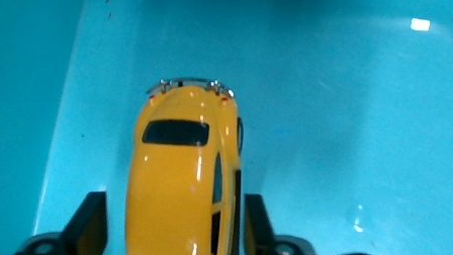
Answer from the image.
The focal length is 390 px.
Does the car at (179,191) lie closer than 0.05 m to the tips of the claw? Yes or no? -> yes
